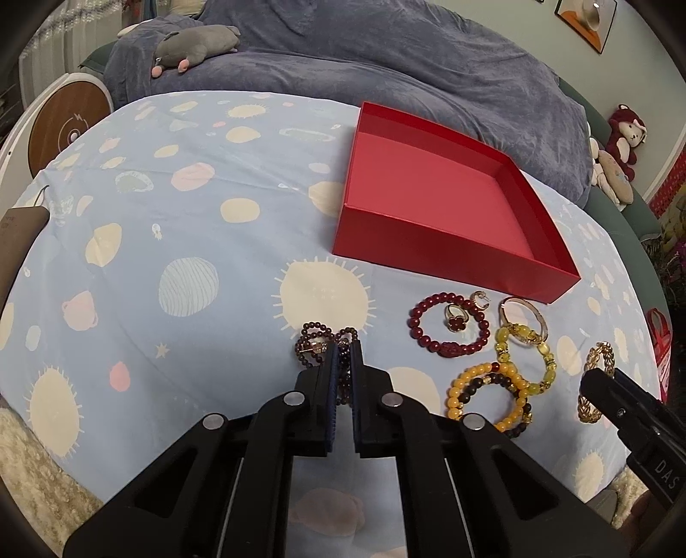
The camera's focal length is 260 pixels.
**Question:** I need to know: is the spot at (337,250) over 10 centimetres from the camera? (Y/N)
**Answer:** Y.

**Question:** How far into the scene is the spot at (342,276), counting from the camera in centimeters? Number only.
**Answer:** 18.7

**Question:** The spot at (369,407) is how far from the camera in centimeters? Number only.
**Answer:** 7.3

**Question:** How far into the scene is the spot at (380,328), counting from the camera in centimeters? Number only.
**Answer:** 17.0

